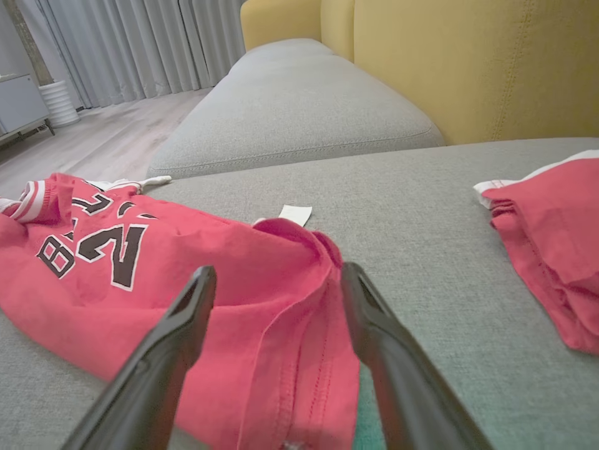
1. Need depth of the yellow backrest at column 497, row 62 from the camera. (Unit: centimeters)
46.6 cm.
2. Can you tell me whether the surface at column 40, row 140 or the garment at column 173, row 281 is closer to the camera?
The garment at column 173, row 281.
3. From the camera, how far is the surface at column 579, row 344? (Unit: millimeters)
141 mm.
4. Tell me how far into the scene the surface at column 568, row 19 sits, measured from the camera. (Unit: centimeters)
40.5 cm.
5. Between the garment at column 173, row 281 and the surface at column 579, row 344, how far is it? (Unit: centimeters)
19.7 cm.
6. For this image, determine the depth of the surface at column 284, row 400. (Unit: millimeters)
112 mm.
